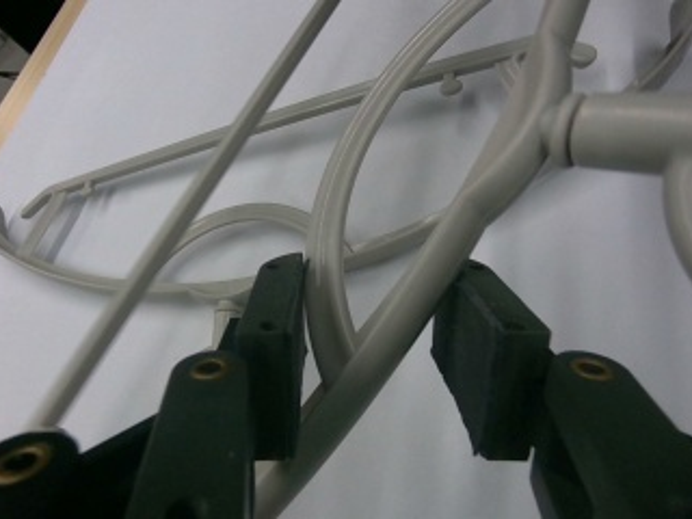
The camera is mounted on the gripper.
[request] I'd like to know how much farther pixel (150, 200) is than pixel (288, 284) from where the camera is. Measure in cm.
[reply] approx. 19.6 centimetres
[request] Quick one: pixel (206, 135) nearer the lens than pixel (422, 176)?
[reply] no
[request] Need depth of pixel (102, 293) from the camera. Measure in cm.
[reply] approx. 26.5 centimetres
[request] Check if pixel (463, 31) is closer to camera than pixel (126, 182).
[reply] yes
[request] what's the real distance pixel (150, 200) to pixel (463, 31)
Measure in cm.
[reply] approx. 20.7 centimetres
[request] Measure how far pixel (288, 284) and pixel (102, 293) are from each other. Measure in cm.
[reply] approx. 21.7 centimetres
